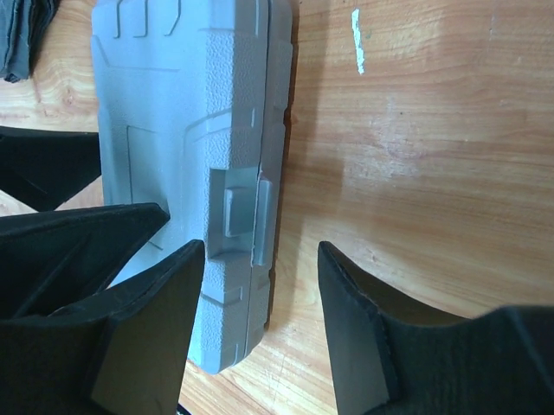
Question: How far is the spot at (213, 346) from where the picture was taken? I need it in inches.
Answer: about 6.9 inches

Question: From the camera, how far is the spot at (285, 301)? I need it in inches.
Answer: about 7.8 inches

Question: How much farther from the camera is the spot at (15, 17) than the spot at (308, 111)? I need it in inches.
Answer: about 5.8 inches

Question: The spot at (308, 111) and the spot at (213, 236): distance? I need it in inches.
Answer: about 3.0 inches

